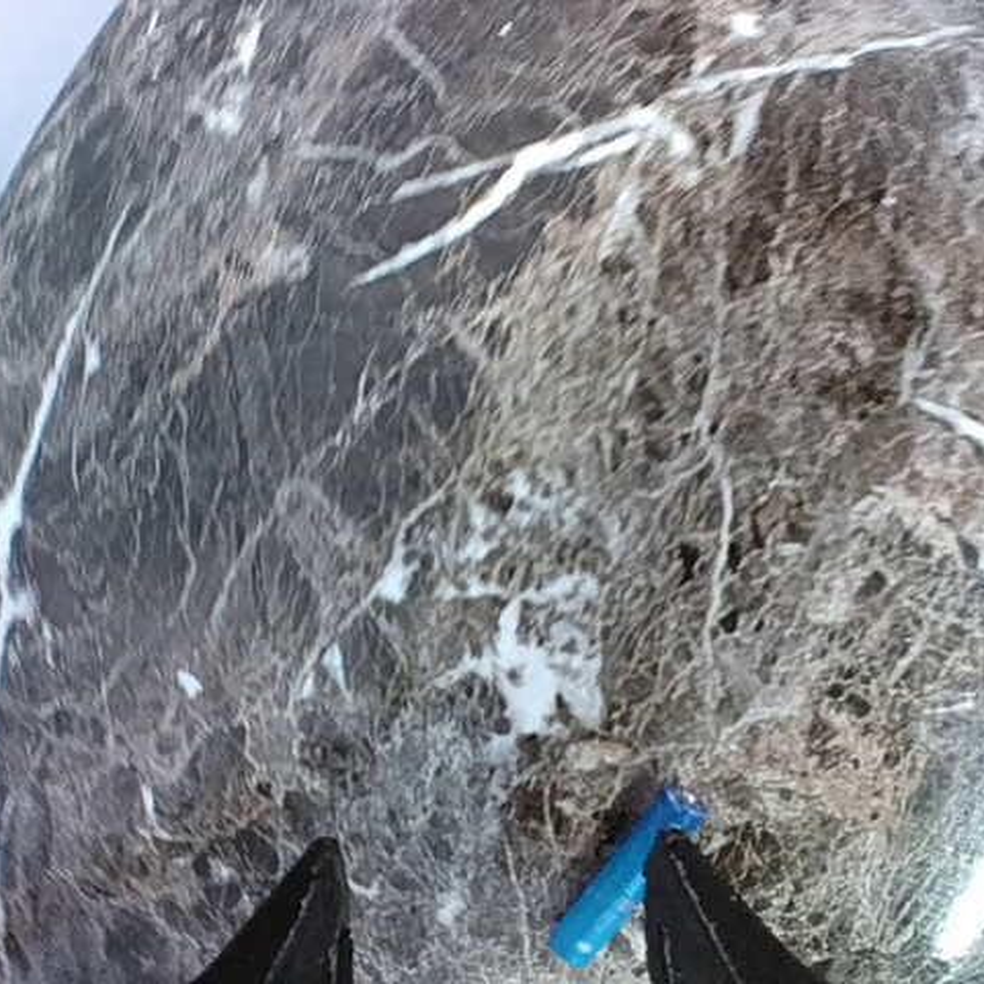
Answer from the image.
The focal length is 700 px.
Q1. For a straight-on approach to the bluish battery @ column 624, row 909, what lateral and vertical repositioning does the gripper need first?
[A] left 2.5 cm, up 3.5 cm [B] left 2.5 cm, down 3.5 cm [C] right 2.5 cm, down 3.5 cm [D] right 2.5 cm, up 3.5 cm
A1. C

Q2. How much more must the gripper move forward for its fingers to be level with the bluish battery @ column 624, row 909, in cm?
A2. 1.4 cm

